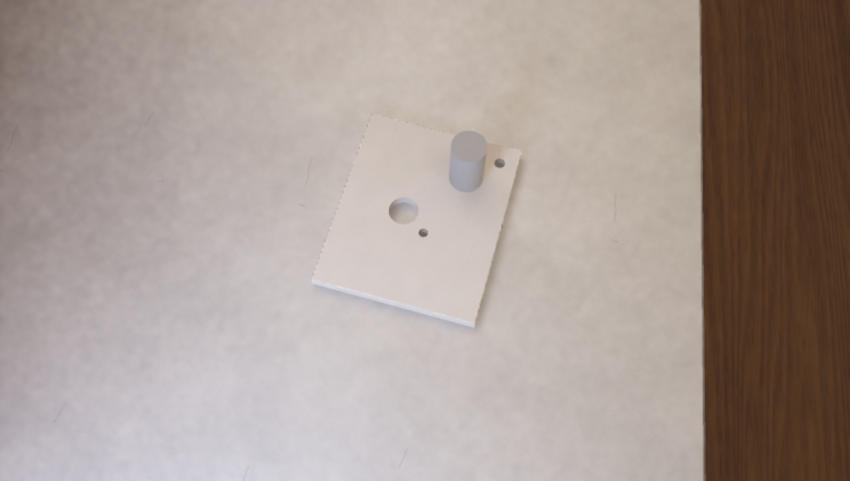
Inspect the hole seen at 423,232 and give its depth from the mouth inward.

0.007 metres

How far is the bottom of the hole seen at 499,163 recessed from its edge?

0.007 metres

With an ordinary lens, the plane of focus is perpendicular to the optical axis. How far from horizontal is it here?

24°

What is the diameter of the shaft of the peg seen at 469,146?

0.026 metres

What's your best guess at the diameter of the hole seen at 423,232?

0.007 metres

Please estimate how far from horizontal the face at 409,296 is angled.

0°

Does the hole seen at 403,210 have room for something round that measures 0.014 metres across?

Yes

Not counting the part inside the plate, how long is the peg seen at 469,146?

0.046 metres

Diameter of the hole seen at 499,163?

0.008 metres

